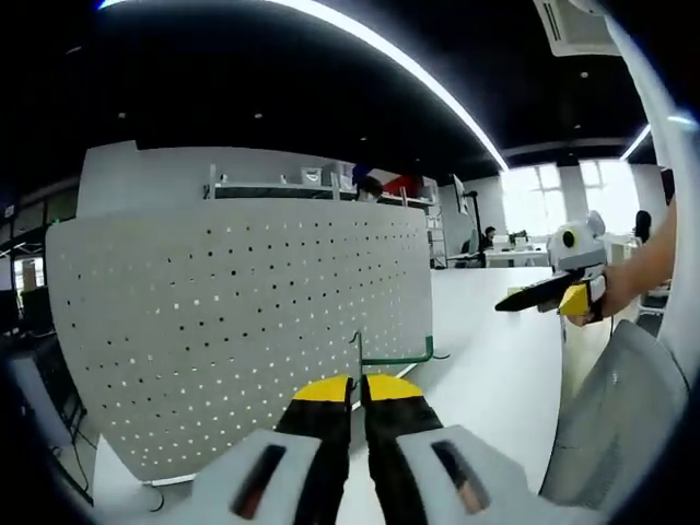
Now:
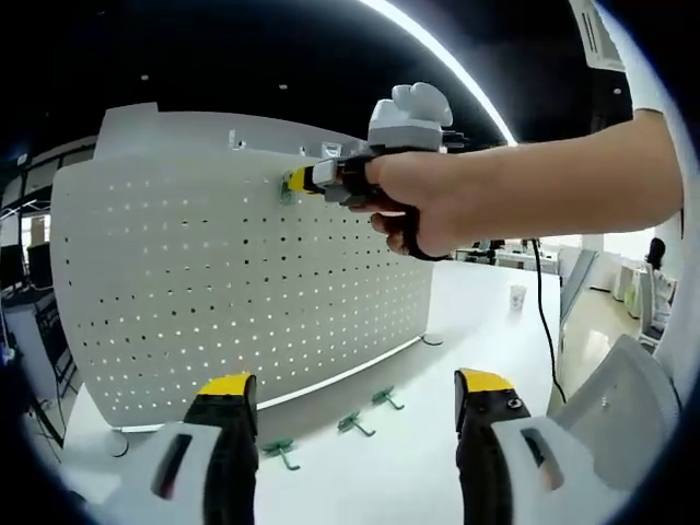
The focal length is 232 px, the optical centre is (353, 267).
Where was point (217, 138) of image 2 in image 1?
[197, 173]
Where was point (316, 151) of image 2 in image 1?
[297, 177]
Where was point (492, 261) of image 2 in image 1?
[483, 264]
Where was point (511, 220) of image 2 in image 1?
moved
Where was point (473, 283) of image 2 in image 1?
[467, 289]
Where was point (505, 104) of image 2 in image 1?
[477, 107]
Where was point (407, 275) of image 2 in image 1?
[402, 287]
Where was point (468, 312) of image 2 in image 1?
[466, 317]
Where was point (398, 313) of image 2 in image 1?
[397, 328]
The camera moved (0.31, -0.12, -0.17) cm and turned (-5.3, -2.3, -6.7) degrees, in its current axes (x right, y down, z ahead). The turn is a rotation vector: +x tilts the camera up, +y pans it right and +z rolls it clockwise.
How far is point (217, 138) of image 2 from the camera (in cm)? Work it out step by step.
In image 1: (197, 173)
Lens distortion: too large to triangulate
Estimated depth ~ 206.5 cm
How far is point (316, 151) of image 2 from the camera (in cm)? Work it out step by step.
In image 1: (297, 177)
Lens distortion: too large to triangulate
Estimated depth ~ 258.6 cm
